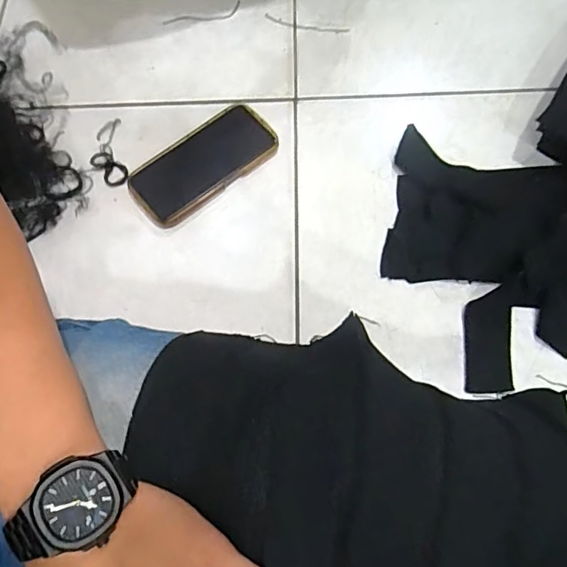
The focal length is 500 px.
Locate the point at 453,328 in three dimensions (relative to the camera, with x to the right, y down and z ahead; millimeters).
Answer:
(169, 44, 496)

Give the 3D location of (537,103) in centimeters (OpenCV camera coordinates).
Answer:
(29.5, -21.0, 57.9)

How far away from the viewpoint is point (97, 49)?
643 millimetres

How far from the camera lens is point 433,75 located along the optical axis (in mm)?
603

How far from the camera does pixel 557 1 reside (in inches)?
24.55

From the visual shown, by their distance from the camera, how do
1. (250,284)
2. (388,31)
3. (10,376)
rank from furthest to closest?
(388,31), (250,284), (10,376)

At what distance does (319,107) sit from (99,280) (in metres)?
0.324

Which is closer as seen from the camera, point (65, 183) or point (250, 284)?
point (250, 284)

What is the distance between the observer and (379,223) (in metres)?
0.533

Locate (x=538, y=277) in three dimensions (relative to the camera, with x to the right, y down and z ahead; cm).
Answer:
(25.5, -0.6, 49.7)

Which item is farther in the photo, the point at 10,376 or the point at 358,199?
the point at 358,199

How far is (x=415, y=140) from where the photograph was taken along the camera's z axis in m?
0.558

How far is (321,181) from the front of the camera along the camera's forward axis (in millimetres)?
558

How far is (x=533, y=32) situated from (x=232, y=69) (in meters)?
0.372

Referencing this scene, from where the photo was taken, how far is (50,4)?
0.671 m

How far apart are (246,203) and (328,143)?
0.121 m

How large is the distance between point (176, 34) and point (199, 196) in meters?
0.238

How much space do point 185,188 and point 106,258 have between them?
11.5cm

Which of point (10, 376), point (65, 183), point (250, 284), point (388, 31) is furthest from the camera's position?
point (388, 31)

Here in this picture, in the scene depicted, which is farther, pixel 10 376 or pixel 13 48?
pixel 13 48

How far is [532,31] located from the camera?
0.609 meters

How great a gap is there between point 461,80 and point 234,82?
275 mm

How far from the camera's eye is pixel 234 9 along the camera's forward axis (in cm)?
65.2
